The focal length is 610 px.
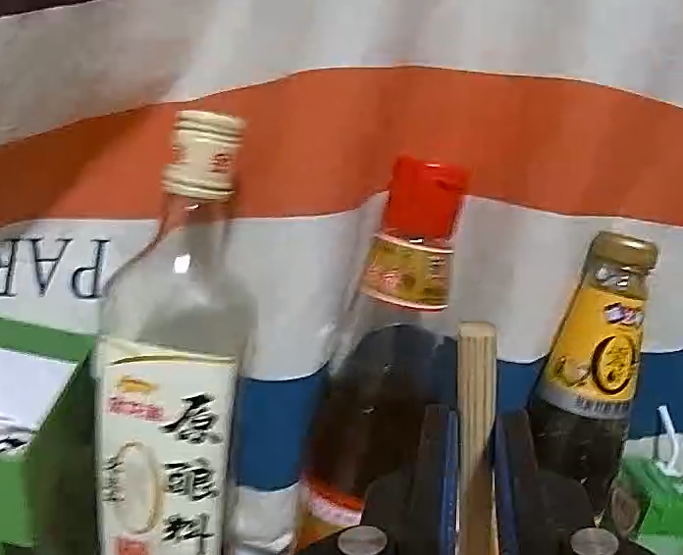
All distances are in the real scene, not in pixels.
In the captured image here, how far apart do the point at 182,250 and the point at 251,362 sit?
6.8 centimetres

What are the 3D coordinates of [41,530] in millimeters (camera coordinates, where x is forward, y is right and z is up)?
(207, -126, -99)

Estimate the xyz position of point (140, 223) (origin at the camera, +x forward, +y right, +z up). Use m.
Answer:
(0.319, -0.112, 0.029)

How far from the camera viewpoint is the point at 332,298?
28.0 cm

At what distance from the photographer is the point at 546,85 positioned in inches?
10.52

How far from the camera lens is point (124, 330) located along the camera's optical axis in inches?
9.47

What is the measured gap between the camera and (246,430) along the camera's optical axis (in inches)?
11.59

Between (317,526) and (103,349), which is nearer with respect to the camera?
(103,349)

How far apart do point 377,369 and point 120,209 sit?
0.551ft

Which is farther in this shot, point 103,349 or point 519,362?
point 519,362

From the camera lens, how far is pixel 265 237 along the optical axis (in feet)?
0.897

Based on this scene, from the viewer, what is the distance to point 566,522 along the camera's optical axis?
7.5cm

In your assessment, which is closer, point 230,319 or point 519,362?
point 230,319

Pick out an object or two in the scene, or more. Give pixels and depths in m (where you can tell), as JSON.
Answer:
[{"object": "striped cloth", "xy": [373, 7], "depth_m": 0.249}, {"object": "green drink carton", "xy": [657, 507], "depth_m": 0.291}, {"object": "yellow-labelled dark bottle", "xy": [594, 379], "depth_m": 0.269}, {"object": "wooden chopstick", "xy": [475, 375]}, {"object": "red-capped bottle", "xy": [397, 340], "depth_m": 0.268}, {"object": "clear bottle", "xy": [172, 399]}]

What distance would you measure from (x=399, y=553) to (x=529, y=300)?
0.231 m

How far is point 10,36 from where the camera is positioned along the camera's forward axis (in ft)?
0.733

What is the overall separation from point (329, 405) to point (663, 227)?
201 mm

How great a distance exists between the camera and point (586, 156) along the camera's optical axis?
0.870 feet
